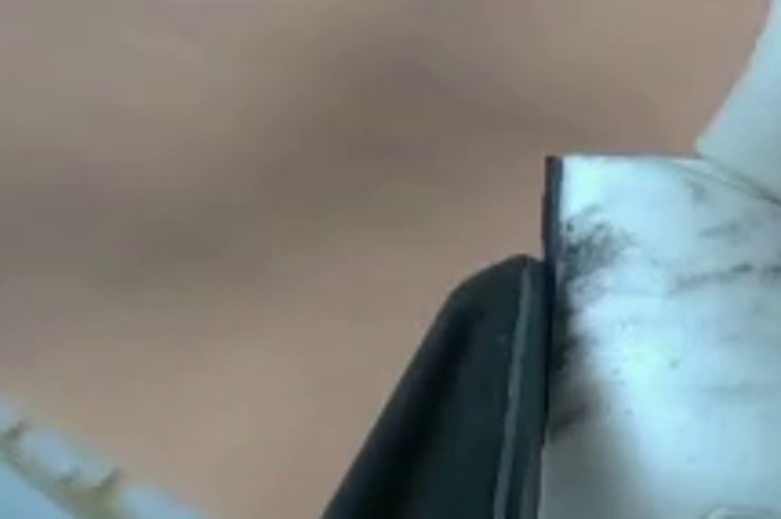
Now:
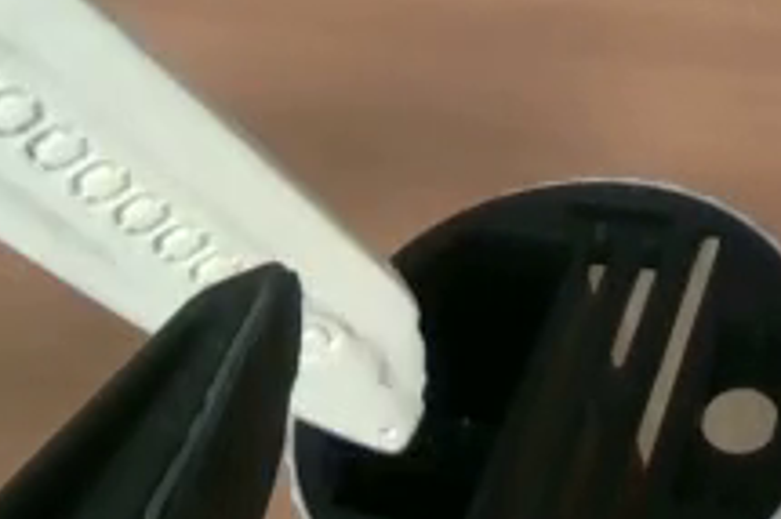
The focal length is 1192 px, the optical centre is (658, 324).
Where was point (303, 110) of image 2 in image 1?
out of view
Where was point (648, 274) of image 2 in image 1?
out of view
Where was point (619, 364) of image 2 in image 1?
out of view
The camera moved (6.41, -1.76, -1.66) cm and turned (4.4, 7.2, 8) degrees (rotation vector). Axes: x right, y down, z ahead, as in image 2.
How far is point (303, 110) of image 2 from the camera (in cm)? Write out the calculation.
Same point in image 1: out of view, so can't triangulate
Depth by eye ≈ 74.6 cm
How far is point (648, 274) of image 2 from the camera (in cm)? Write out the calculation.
Same point in image 1: out of view, so can't triangulate
Depth by eye ≈ 33.7 cm
